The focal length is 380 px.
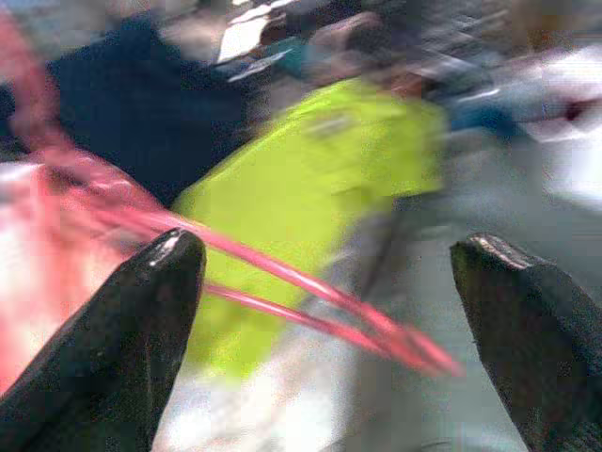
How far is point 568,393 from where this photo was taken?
0.202 ft

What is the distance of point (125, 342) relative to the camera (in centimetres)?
6.1

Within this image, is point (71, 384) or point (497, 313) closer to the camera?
point (71, 384)

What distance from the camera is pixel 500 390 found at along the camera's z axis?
0.084 metres

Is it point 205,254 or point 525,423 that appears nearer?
point 525,423

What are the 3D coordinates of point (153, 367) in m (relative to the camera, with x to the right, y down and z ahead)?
(-0.028, 0.028, 0.072)

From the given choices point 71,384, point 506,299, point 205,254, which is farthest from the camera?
point 205,254

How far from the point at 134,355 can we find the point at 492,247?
0.256ft

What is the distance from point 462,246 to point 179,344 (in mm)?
74

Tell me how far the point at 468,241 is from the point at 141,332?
0.256 ft

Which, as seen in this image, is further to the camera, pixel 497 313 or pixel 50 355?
pixel 497 313

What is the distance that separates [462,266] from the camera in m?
0.098

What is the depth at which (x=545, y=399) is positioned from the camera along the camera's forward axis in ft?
0.223

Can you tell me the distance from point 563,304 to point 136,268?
0.078 meters

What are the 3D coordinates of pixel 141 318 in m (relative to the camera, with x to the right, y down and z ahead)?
(-0.028, 0.017, 0.066)

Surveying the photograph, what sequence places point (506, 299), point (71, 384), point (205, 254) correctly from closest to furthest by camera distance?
point (71, 384)
point (506, 299)
point (205, 254)

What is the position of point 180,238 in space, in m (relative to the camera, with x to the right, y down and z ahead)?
(-0.029, 0.004, 0.091)

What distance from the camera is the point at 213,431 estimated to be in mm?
838

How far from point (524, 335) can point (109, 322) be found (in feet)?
0.248

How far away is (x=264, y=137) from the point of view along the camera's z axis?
17.52 inches

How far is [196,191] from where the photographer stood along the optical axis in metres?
0.421

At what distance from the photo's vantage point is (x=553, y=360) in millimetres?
65
